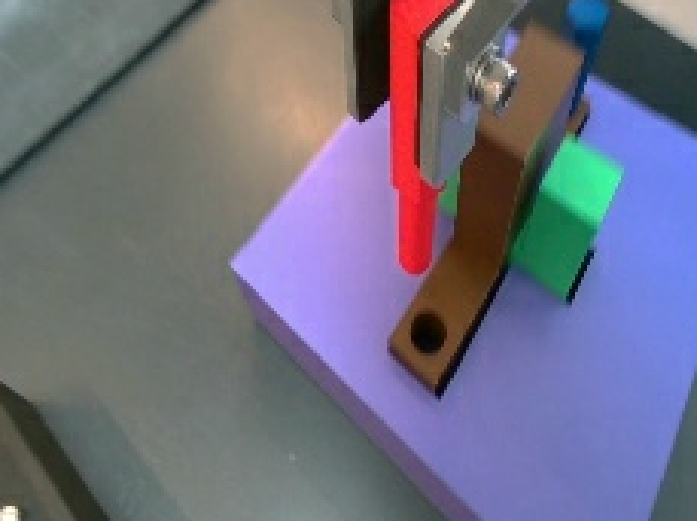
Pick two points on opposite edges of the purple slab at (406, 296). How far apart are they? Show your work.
Physical size ≈ 24.3 cm
Opposite edges: (248, 247), (690, 384)
Apparent size = √((690 − 248)² + (384 − 247)²) = 463 px
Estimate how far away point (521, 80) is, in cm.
21.8
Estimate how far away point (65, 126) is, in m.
0.404
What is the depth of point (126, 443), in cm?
28.7
